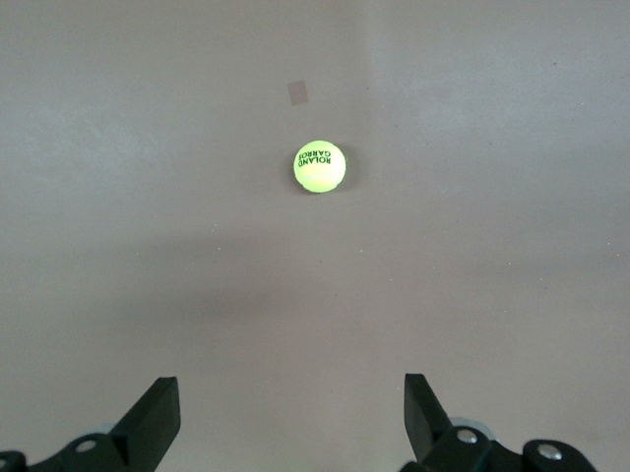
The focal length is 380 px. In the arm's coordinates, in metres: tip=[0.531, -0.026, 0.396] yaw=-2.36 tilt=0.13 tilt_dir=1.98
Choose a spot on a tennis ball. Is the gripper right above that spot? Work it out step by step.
Tennis ball: pixel (320, 161)
Going straight down, the gripper lands at: (324, 225)
Error right in the image ≈ -0.001 m
Error up in the image ≈ 0.091 m
Image right, in the arm's axes = (cos(yaw), sin(yaw)) = (cos(-2.36), sin(-2.36)) = (-0.710, -0.704)
Image up, in the arm's axes = (-sin(yaw), cos(yaw)) = (0.704, -0.710)
Move = error right × image right + error up × image up = -0.001 × (-0.710, -0.704) + 0.091 × (0.704, -0.710) = (0.065, -0.064) m
New position = tip + move = (0.531, -0.026) + (0.065, -0.064) = (0.596, -0.090) m
Distance to move = √(0.065² + (-0.064)²) = 0.091 m
Lined up (within 0.02 m)? 0.091 ≥ 0.02, so no
